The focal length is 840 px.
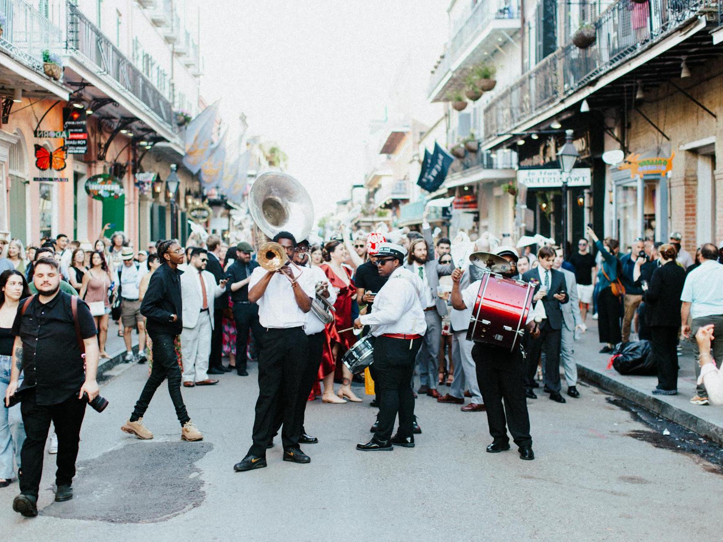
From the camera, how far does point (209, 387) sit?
10.9 meters

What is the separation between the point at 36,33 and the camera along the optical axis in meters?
15.4

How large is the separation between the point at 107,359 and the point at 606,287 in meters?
7.87

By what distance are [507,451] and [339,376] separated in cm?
420

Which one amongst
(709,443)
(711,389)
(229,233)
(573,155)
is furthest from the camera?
(229,233)

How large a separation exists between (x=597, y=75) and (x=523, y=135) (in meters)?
7.31

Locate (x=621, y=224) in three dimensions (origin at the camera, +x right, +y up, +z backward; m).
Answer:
(5.80, 1.03, -18.82)

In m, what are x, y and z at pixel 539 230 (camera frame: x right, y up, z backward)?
(5.54, 1.26, -26.37)

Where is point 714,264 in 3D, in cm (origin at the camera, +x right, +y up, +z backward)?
(379, 7, -907)

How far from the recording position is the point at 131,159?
86.1 ft

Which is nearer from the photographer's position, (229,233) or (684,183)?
(684,183)

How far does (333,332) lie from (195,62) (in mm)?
31465

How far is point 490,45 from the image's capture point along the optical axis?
2825 centimetres

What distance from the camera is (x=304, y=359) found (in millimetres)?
6960

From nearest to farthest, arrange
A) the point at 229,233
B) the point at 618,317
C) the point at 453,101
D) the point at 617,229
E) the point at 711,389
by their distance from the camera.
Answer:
the point at 711,389 → the point at 618,317 → the point at 617,229 → the point at 453,101 → the point at 229,233

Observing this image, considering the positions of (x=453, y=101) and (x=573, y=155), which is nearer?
(x=573, y=155)

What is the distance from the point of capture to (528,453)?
7.03 metres

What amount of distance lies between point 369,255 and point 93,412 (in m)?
3.54

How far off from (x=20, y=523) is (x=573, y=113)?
16.4 meters

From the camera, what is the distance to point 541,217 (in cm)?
2588

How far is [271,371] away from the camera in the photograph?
267 inches

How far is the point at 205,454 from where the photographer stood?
7233 mm

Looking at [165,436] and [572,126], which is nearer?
[165,436]
